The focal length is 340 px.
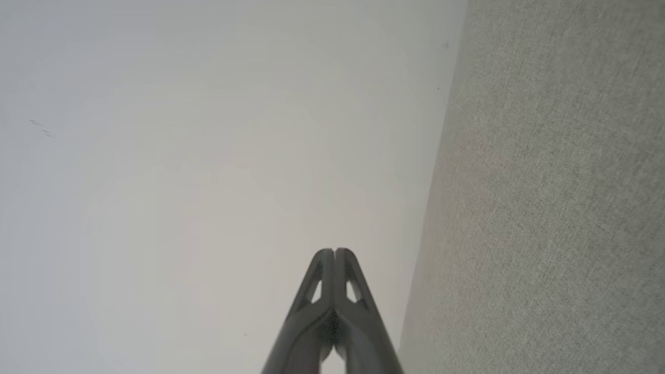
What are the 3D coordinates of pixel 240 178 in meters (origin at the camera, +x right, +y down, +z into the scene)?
(-0.155, -0.013, 0.578)

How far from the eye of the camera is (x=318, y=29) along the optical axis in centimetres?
50.9

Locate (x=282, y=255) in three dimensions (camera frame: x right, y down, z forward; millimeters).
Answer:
(-91, 127, 623)

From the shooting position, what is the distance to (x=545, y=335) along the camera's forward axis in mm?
184

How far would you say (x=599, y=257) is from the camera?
0.15 metres

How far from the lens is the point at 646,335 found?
0.13 meters

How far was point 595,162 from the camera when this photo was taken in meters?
0.15

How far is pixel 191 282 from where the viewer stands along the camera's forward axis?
0.63 m

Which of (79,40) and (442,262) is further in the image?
(79,40)

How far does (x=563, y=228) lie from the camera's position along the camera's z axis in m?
0.17

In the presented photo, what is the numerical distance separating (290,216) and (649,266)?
1.693ft

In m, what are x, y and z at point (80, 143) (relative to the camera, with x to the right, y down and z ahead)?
(-0.402, -0.070, 0.533)

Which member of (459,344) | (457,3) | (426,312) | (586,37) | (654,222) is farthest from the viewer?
(457,3)

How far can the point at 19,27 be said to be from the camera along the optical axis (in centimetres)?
48.0

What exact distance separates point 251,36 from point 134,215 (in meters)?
0.36

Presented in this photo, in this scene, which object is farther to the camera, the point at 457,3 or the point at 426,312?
the point at 457,3

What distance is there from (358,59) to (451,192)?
0.959 ft

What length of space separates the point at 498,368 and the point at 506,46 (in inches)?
8.90

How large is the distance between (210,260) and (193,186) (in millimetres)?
144

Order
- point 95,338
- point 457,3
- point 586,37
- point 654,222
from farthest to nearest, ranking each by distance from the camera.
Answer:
1. point 95,338
2. point 457,3
3. point 586,37
4. point 654,222

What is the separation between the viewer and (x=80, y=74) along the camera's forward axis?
0.50 m

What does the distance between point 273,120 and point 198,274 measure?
32.1 centimetres

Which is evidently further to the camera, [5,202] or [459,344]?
[5,202]
